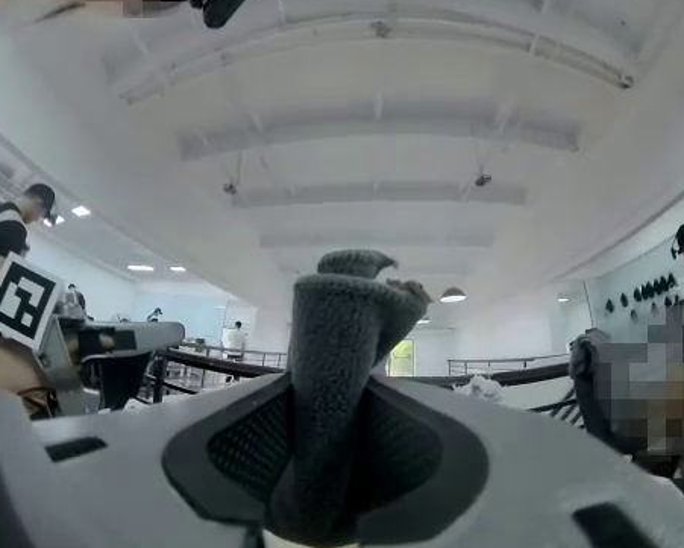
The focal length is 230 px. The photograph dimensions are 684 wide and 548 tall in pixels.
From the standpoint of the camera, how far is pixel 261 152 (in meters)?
2.93

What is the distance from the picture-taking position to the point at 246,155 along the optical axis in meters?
2.94

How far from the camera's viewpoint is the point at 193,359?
1.19m

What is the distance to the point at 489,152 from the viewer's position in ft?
8.32

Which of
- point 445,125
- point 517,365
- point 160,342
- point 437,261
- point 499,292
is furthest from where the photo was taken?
point 437,261

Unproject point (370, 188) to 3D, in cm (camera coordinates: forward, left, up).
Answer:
(381.5, -51.6, 147.8)

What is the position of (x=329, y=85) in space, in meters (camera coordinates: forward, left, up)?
(2.025, 0.100, 2.038)

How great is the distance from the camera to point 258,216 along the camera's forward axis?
461.9 centimetres

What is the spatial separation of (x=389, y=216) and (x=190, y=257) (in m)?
3.85

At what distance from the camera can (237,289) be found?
5007mm

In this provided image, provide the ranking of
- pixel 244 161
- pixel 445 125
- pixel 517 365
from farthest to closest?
1. pixel 517 365
2. pixel 244 161
3. pixel 445 125

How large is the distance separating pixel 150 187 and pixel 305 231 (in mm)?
3254

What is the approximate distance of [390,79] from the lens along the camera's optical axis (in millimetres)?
1923

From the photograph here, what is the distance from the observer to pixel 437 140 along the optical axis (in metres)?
2.66

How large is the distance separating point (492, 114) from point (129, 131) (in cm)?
473.1

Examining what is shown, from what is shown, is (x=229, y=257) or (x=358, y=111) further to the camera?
(x=229, y=257)

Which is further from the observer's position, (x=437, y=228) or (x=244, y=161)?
(x=437, y=228)

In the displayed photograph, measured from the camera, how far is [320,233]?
5.19m

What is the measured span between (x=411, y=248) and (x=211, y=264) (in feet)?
14.66

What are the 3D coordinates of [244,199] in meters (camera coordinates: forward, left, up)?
(3.718, 1.725, 1.325)

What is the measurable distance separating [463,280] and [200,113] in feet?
23.65

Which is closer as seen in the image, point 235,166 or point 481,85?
point 481,85

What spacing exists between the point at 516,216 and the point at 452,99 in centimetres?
294.3
